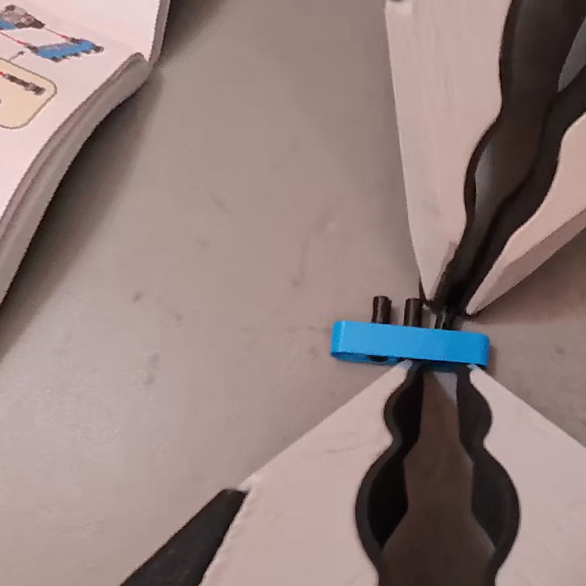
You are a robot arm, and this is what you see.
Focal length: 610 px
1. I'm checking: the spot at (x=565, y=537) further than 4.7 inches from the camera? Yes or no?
No.
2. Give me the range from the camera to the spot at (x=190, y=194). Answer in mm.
179 millimeters.
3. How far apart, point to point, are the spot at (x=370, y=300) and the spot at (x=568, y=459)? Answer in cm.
7.9 centimeters.
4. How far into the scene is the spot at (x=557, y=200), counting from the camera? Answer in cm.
12.4 centimeters.
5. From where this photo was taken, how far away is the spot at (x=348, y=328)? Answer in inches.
6.0 inches.
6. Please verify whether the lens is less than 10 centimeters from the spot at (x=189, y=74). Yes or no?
No.
